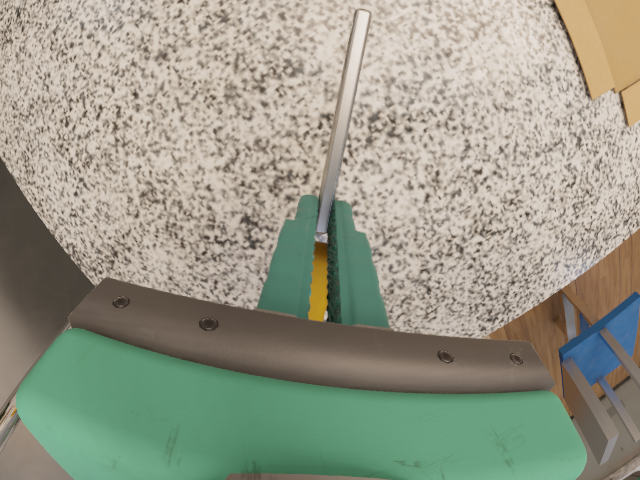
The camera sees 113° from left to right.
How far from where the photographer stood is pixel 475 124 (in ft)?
0.946

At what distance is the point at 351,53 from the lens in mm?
156

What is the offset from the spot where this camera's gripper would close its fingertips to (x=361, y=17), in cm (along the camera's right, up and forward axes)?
(2.1, 10.5, -6.1)

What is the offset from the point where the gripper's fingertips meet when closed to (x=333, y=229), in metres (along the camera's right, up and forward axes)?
(0.005, -0.011, -0.033)

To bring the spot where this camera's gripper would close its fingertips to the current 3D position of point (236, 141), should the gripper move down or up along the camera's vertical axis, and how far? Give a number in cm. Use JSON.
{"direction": "up", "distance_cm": 8.1}

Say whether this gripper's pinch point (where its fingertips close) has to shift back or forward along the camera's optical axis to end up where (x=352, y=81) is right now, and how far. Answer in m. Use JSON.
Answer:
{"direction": "back", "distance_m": 0.045}

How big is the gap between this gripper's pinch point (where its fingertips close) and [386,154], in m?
0.136

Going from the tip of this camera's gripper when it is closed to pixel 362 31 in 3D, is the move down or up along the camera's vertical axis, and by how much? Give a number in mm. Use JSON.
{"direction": "up", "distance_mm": 97}

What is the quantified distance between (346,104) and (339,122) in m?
0.011

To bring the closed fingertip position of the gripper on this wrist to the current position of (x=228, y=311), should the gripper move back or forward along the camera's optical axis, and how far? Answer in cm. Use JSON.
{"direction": "back", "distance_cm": 13.2}

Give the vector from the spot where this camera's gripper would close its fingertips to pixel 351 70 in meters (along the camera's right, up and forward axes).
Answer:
(0.015, 0.077, -0.047)

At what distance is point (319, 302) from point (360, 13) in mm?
178

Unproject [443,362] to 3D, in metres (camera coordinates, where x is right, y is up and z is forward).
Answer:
(0.030, -0.030, 0.072)

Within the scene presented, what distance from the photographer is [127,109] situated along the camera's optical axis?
285mm

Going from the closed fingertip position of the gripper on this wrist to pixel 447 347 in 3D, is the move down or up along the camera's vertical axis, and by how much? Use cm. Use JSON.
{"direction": "down", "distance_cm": 4.4}

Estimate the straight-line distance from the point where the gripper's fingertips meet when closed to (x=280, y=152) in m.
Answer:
0.129

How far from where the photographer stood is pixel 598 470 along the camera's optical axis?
61.33 inches

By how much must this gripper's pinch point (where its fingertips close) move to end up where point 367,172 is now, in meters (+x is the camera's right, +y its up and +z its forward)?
(0.045, 0.051, 0.108)

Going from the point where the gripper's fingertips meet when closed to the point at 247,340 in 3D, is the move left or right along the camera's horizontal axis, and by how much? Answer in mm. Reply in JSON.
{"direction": "left", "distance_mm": 18}
